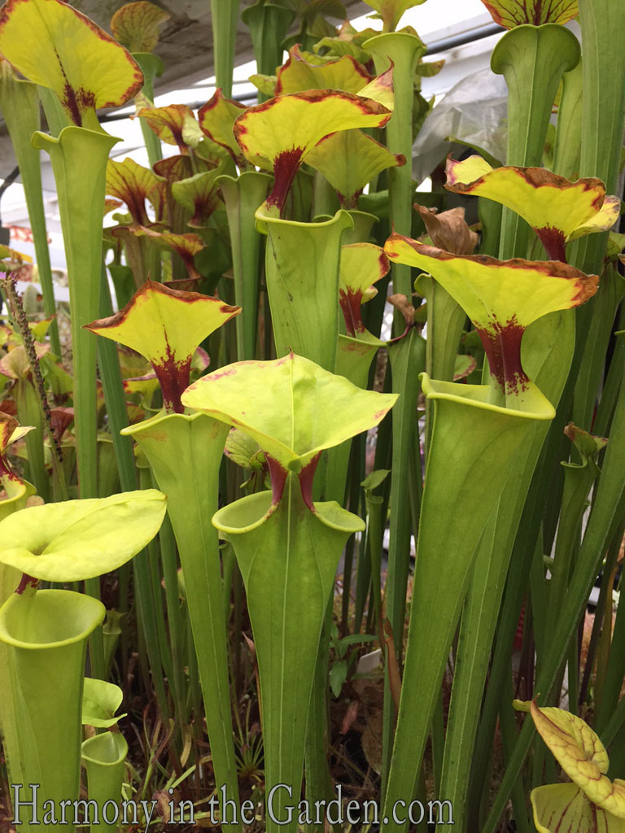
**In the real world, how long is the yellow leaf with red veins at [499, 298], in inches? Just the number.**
5.2

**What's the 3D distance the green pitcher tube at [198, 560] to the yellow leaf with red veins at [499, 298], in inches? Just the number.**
13.0

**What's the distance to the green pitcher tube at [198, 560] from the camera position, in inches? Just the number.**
26.5

